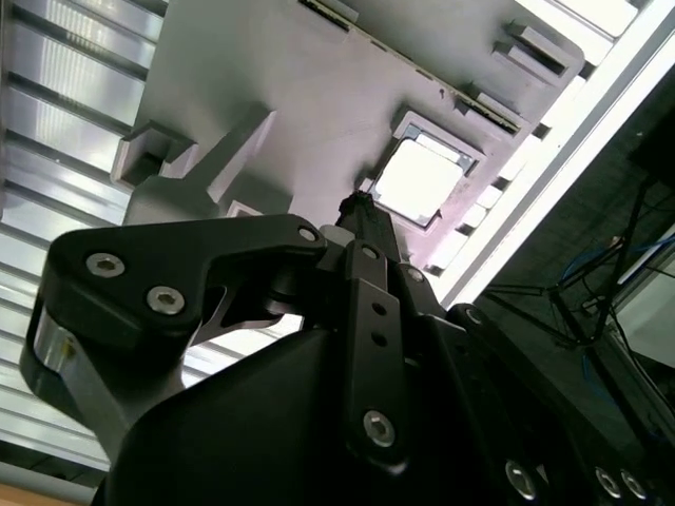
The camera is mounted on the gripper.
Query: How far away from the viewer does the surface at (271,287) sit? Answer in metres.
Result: Maybe 0.112 metres.
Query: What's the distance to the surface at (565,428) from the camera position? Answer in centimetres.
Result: It's roughly 8.9 centimetres from the lens.
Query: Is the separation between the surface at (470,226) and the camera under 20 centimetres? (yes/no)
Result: no
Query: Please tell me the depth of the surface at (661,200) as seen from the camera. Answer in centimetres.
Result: Roughly 113.8 centimetres.
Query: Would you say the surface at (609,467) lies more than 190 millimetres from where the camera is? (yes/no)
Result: no
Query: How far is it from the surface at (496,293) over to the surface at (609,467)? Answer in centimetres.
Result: About 126.5 centimetres apart.
